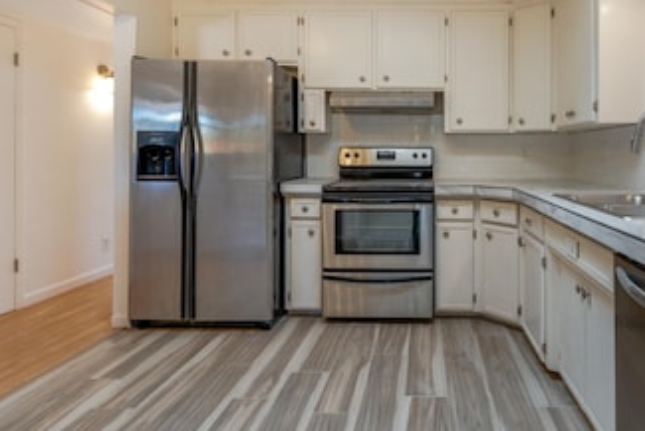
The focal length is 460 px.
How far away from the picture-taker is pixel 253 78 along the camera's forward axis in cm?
301

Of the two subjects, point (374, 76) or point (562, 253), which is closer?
point (562, 253)

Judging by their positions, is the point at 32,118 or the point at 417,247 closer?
the point at 417,247

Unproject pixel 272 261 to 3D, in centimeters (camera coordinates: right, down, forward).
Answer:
(-27, 27, 323)

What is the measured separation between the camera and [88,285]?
4626 millimetres

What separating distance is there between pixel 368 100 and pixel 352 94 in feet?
0.49

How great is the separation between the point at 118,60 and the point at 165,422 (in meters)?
2.27

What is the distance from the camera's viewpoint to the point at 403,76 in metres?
3.26

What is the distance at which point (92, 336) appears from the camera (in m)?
3.33

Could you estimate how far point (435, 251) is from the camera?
3.10m

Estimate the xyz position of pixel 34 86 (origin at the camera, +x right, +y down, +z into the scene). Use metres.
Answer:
(-2.16, -1.05, 4.00)

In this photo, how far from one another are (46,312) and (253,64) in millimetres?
2404

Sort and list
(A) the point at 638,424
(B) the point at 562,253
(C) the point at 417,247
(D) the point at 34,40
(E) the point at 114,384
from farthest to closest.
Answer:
(D) the point at 34,40
(C) the point at 417,247
(E) the point at 114,384
(B) the point at 562,253
(A) the point at 638,424

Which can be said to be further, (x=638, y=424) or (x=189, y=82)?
(x=189, y=82)

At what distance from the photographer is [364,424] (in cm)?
202

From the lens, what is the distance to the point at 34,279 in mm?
4161

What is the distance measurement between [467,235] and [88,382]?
2251 mm

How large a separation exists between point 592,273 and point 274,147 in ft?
6.99

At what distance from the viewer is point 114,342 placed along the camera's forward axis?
10.5 ft

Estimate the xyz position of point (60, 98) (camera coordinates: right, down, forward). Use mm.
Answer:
(-2097, -1023, 4252)

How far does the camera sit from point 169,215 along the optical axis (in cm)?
323

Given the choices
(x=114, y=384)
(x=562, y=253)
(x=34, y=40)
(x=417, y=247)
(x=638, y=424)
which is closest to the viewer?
(x=638, y=424)

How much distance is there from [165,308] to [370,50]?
2232 millimetres
